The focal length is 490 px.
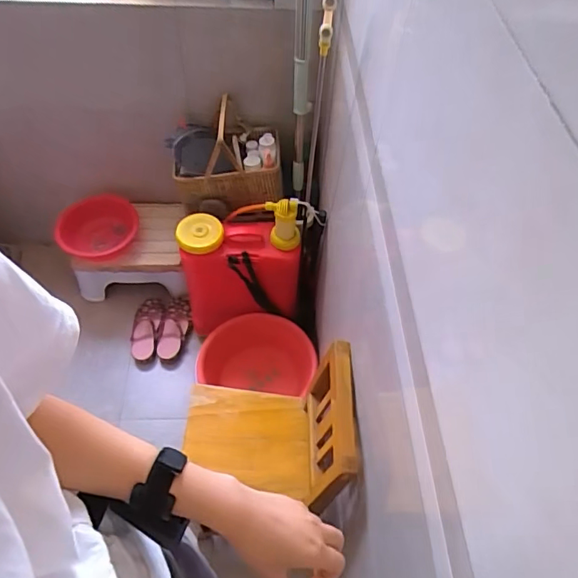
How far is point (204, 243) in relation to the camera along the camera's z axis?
1.304 meters

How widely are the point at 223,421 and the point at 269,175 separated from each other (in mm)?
666

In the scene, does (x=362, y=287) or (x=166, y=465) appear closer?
(x=166, y=465)

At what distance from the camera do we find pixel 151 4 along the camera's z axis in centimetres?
120.3

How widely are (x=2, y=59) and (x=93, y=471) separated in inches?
55.45

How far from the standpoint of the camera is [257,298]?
1.425 m

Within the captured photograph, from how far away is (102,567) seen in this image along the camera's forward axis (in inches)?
13.85

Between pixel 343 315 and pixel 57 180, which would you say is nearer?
pixel 343 315

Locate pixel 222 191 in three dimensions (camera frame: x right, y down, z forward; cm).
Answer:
(-18.7, -27.4, 137.8)

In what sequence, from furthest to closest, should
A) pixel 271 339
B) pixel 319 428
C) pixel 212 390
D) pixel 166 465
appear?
pixel 271 339 → pixel 212 390 → pixel 319 428 → pixel 166 465

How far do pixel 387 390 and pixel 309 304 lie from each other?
1.431 feet

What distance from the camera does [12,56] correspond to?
54.19 inches

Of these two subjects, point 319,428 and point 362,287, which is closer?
point 319,428

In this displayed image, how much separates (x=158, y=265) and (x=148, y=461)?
47.99 inches

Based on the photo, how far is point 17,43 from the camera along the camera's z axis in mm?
1329

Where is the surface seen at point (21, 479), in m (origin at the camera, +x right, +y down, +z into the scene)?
(-0.165, 0.118, 0.304)

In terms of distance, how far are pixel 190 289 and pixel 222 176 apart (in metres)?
0.453

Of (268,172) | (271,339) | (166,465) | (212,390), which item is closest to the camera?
(166,465)

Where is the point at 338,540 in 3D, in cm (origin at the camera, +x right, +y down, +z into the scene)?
(4.7, 23.9, 46.9)

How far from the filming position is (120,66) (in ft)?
4.472

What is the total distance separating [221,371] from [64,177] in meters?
0.840

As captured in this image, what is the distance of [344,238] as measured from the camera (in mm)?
1263

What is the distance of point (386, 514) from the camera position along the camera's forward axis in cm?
114.1
